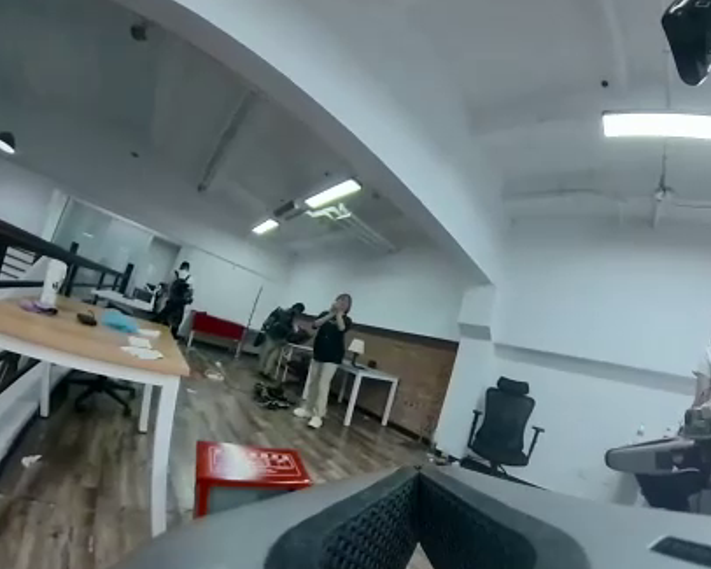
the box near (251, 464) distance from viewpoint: 2.3ft
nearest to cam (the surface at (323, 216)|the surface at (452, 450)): the surface at (452, 450)
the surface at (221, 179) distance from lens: 17.6ft
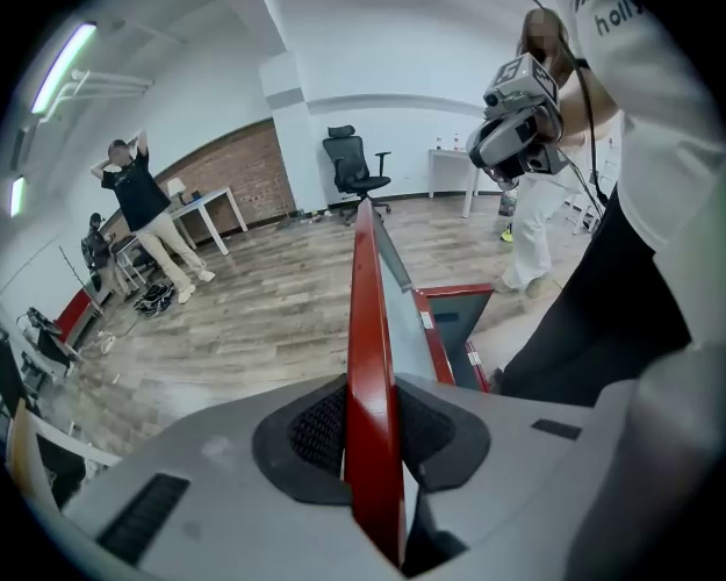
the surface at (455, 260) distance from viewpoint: 4.2ft
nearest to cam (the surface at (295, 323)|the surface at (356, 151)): the surface at (295, 323)
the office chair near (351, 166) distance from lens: 6.2ft
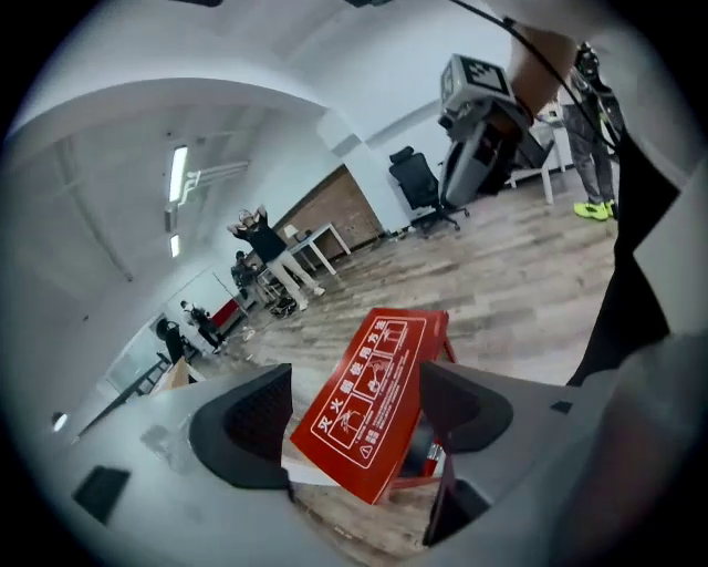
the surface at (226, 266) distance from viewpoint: 16.1ft
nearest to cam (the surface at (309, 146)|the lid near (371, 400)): the lid near (371, 400)
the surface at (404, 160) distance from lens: 6.2ft
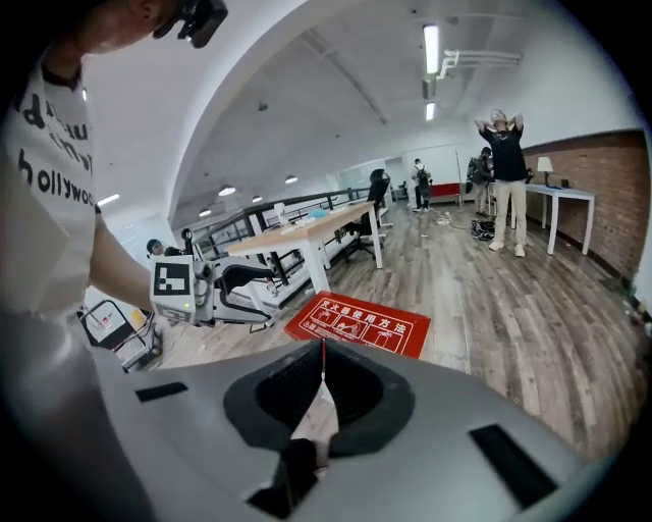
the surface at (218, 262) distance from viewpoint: 0.8ft
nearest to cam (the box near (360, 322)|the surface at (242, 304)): the box near (360, 322)
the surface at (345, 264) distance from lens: 6.8ft
